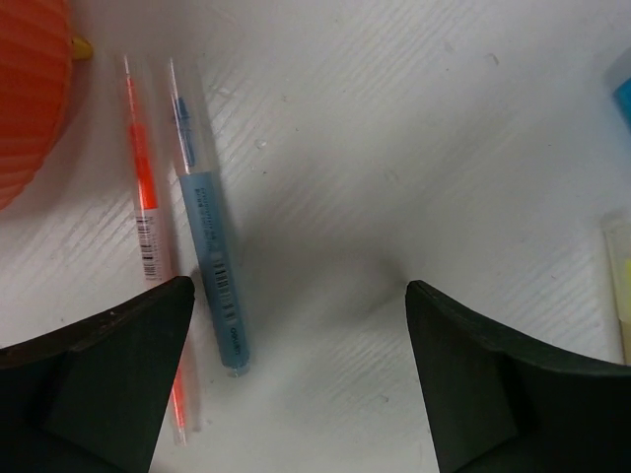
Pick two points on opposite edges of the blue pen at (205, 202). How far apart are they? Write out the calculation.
True size: about 12.3 cm
Edge pixels: (171, 61), (246, 372)
Apparent size = sqrt((246 - 171)^2 + (372 - 61)^2) = 320 px
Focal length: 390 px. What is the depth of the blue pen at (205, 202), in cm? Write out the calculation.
Depth = focal length * true size / apparent size = 390 * 12.3 / 320 = 15.0 cm
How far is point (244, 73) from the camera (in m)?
0.134
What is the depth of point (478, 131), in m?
0.139
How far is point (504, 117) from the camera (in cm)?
13.8
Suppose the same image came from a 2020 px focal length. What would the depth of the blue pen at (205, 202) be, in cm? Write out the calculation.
Depth = focal length * true size / apparent size = 2020 * 12.3 / 320 = 77.6 cm
